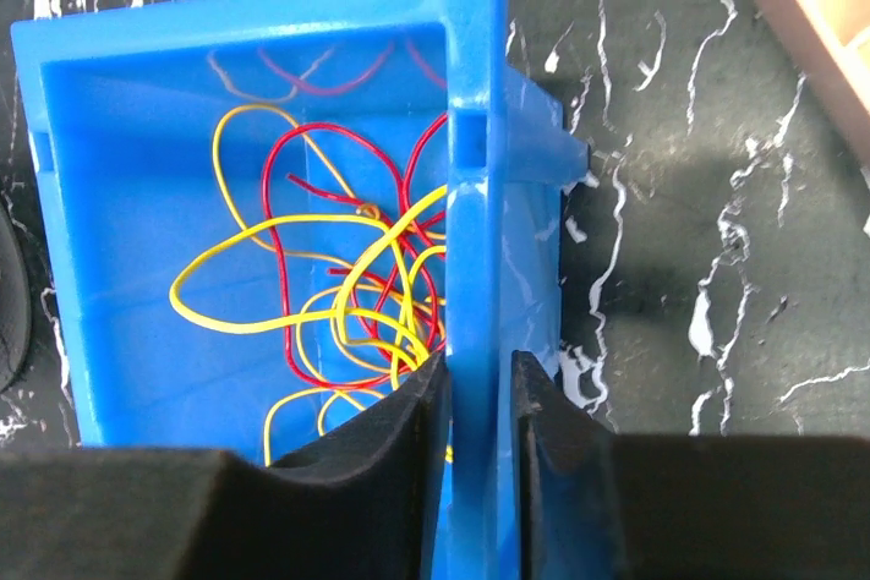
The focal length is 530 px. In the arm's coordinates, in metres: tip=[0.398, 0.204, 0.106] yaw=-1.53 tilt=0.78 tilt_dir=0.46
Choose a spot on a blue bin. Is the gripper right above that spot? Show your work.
Blue bin: at (136, 74)
Where the gripper would land: (541, 319)
Error right in the picture ≈ -0.109 m
Error up in the picture ≈ 0.084 m
Picture right, in the arm's axes = (cos(yaw), sin(yaw)) = (cos(-1.53), sin(-1.53)) = (0.041, -0.999)
Picture up, in the arm's axes = (-sin(yaw), cos(yaw)) = (0.999, 0.041)
Move = error right · picture right + error up · picture up = -0.109 · (0.041, -0.999) + 0.084 · (0.999, 0.041) = (0.079, 0.112) m
Target = tip + move = (0.398, 0.204) + (0.079, 0.112) = (0.477, 0.316) m
Distance to move = √(0.079² + 0.112²) = 0.137 m
Lined up (within 0.02 m)? 0.137 ≥ 0.02, so no
